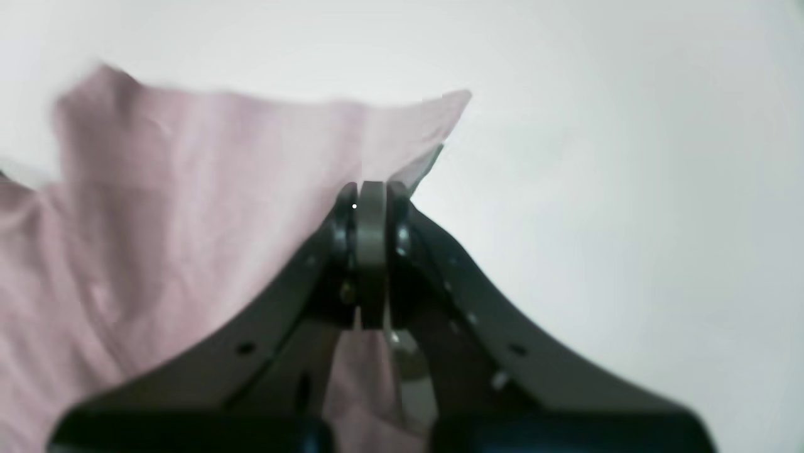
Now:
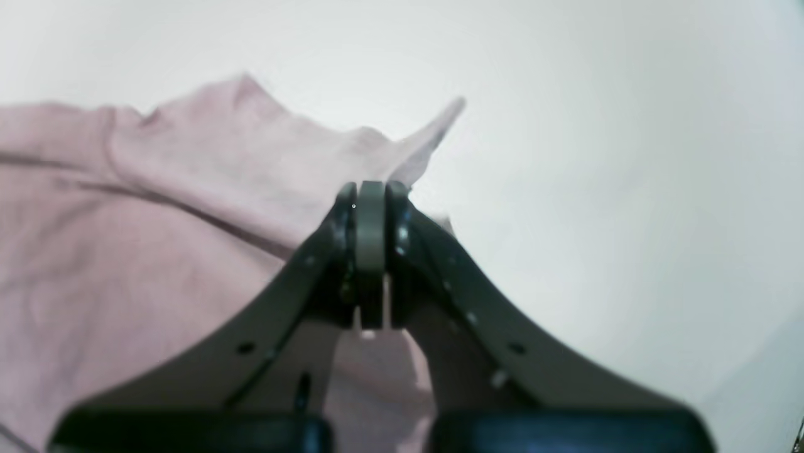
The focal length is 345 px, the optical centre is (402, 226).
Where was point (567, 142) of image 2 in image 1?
[657, 244]
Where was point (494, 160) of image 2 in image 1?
[550, 271]
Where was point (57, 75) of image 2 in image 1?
out of view
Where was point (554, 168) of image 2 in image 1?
[639, 283]
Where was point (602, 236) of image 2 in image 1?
[712, 388]
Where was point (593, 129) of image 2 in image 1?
[695, 226]
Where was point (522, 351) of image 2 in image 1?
on the gripper
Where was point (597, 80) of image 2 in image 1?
[698, 153]
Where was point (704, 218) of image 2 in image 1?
out of view
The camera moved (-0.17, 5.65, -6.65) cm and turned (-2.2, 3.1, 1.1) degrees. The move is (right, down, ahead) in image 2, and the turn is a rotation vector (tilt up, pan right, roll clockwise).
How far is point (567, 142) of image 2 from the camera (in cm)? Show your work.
In image 1: (657, 244)
Lens distortion: small
With the camera's turn undone = (657, 244) rotated by (2.2, -3.1, -1.1) degrees = (629, 226)
Shift in y = 226 - 142 = 84 px
Pixels from centre = 226 - 226 = 0 px
Depth = (focal length · move down - pixels from centre · move ahead) / shift = (345 · 5.65 - 0 · (-6.65)) / 84 = (1949.25 - 0) / 84 = 1949.25 / 84 = 23.2 cm
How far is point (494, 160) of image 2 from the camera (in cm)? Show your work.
In image 1: (550, 271)
Lens distortion: small
With the camera's turn undone = (550, 271) rotated by (2.2, -3.1, -1.1) degrees = (529, 254)
Shift in y = 254 - 160 = 94 px
Pixels from centre = 254 - 226 = 28 px
Depth = (focal length · move down - pixels from centre · move ahead) / shift = (345 · 5.65 - 28 · (-6.65)) / 94 = (1949.25 - (-186.2)) / 94 = 2135.45 / 94 = 22.7 cm
